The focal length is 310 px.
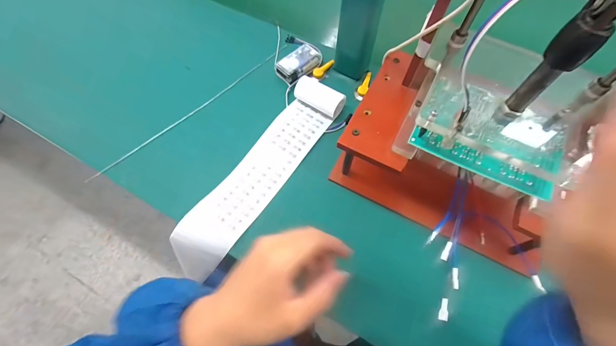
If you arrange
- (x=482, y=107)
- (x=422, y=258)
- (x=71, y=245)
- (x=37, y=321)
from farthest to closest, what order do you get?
(x=71, y=245) > (x=37, y=321) > (x=422, y=258) > (x=482, y=107)

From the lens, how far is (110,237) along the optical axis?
1.13 metres

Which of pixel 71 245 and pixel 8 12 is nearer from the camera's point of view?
pixel 8 12

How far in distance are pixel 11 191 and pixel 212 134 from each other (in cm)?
128.3

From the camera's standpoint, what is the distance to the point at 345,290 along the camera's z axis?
1.155 feet

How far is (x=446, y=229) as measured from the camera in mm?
355

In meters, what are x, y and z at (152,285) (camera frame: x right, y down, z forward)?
(-0.149, 0.108, 0.295)

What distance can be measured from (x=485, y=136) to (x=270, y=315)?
248mm

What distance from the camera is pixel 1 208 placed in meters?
1.18

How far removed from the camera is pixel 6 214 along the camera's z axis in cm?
111.7

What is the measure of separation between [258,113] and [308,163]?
0.437 ft

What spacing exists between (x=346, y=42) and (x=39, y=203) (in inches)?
52.92

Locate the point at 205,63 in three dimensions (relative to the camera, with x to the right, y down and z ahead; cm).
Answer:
(-27.9, -29.9, 84.0)

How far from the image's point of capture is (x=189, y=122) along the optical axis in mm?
439

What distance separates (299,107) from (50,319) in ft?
3.74

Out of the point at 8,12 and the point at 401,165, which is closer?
the point at 401,165

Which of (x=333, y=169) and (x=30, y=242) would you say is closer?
(x=333, y=169)

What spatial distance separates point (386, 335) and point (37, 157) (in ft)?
5.08

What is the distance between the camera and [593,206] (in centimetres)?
11.6

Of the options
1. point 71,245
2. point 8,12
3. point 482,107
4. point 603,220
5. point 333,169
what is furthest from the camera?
point 71,245

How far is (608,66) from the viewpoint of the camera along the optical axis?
263 mm

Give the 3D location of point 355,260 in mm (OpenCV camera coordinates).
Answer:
(57, 103, 364)

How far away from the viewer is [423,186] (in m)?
0.37
